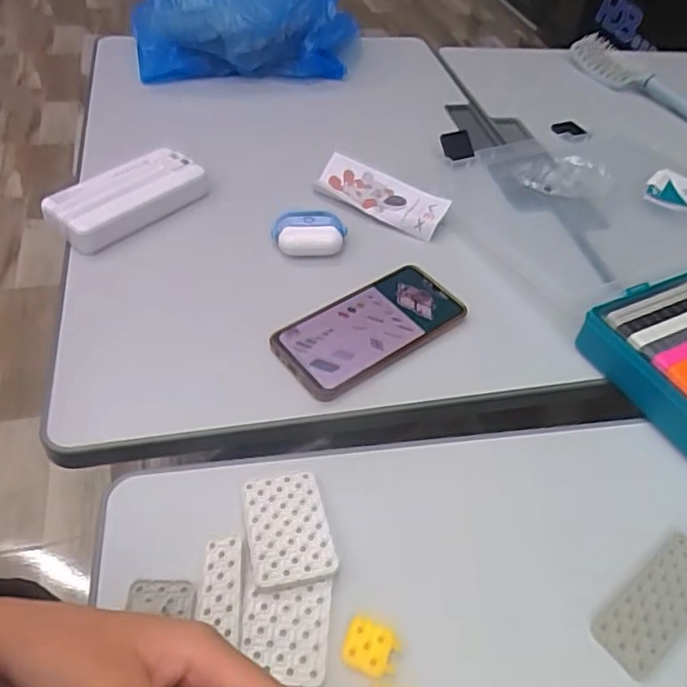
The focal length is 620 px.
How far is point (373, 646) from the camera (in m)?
0.350
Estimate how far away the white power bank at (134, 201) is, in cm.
59.1
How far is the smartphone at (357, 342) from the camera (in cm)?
52.1
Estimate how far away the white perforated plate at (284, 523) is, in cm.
39.4
